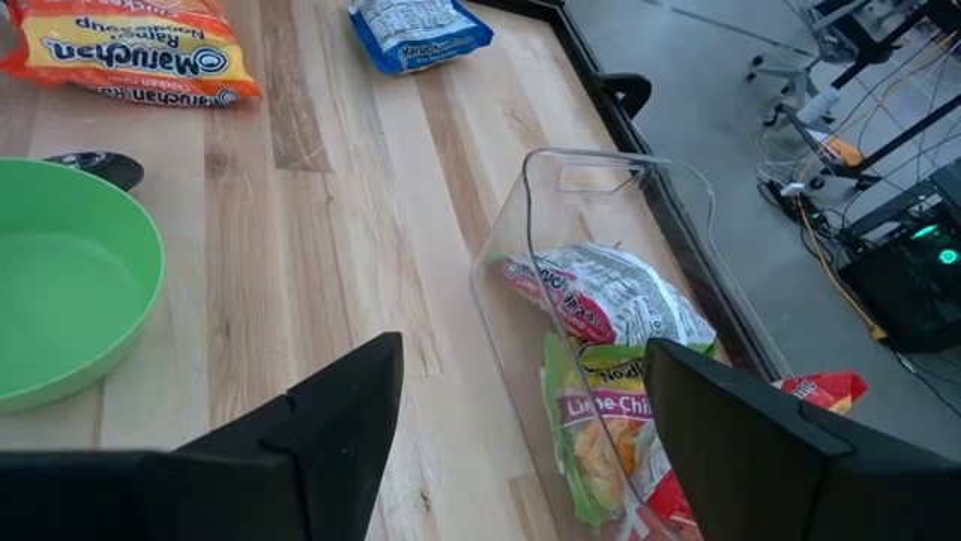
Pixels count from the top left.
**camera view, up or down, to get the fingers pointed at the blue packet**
Up.

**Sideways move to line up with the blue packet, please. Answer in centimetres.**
Left 6.9 cm.

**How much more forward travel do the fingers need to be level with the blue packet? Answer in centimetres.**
38.4 cm.

